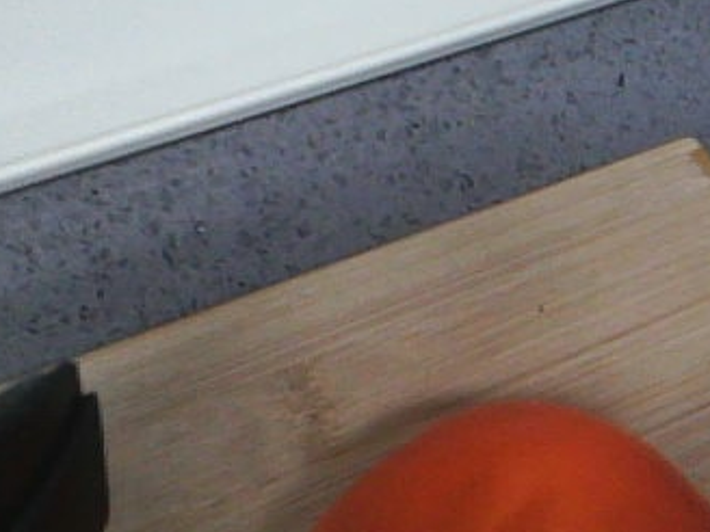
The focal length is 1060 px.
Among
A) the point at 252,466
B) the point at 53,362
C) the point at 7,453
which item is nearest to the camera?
the point at 7,453

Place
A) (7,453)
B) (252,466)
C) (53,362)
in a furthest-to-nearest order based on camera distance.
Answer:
1. (53,362)
2. (252,466)
3. (7,453)

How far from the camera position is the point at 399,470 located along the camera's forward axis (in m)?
0.161

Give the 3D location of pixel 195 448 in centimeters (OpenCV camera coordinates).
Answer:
(-2.8, 3.3, 19.9)

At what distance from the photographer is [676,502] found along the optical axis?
0.155 m

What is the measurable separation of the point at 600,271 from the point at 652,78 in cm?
5.9

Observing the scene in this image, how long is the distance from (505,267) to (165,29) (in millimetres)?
95

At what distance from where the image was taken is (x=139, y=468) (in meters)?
0.198

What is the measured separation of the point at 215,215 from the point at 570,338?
0.079m

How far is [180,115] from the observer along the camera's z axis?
8.73 inches

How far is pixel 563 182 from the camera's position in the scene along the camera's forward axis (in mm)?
216

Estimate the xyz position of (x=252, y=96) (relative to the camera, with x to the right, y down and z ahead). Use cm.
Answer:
(-2.1, -3.6, 22.4)

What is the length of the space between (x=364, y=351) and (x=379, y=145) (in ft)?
0.173

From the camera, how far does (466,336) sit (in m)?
0.206

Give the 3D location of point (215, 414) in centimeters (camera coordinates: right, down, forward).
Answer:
(-2.5, 2.7, 20.1)

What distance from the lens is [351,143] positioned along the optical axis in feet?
0.771

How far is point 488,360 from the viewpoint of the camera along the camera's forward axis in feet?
0.670

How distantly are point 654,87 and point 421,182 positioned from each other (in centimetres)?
6.1

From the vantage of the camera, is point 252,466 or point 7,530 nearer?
point 7,530

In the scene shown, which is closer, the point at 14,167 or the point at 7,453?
the point at 7,453

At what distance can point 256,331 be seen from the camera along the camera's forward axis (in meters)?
0.206

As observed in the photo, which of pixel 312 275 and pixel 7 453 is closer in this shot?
pixel 7 453

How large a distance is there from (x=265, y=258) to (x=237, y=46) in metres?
0.050
